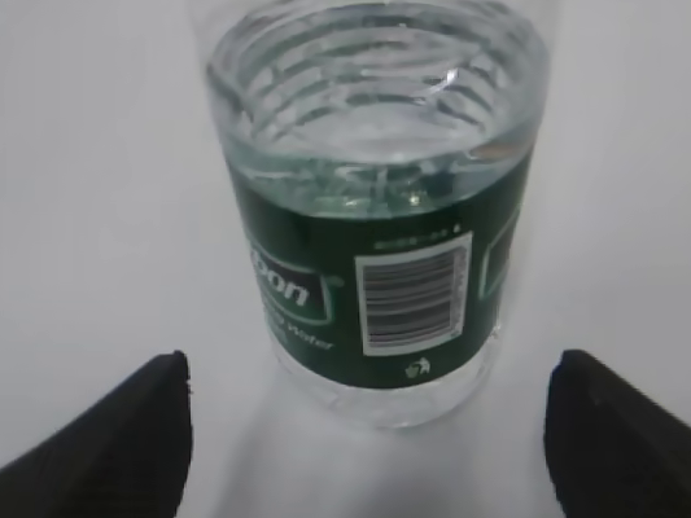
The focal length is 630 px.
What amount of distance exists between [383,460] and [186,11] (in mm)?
258

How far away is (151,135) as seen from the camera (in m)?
0.254

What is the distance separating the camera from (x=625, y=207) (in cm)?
20.7

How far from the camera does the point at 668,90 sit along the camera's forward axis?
250 mm

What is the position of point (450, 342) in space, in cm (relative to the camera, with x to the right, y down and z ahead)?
(2.2, 1.7, 13.2)

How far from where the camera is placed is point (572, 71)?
0.264m

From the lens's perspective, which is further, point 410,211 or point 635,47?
point 635,47

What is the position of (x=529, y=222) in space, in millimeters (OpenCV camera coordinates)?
(61, -12, 207)

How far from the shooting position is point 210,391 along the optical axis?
0.173m

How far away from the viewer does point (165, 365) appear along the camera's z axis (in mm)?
109

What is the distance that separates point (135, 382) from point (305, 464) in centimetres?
6.6

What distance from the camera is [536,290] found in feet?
0.615

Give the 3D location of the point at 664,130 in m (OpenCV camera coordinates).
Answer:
(0.119, -0.048, 0.233)

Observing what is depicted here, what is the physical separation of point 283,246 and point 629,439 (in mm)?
62

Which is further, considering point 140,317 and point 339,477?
point 140,317

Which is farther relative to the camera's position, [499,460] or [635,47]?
[635,47]

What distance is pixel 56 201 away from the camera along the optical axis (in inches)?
9.09

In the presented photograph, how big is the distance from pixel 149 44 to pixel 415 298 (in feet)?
0.783

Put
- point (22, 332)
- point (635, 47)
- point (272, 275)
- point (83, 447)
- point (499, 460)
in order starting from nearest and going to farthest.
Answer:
point (83, 447) < point (272, 275) < point (499, 460) < point (22, 332) < point (635, 47)

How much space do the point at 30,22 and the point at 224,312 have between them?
0.740 ft

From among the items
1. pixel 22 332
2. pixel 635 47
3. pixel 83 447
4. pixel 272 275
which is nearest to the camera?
pixel 83 447

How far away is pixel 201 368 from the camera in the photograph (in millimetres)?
178

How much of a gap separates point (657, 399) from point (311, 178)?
11.5cm
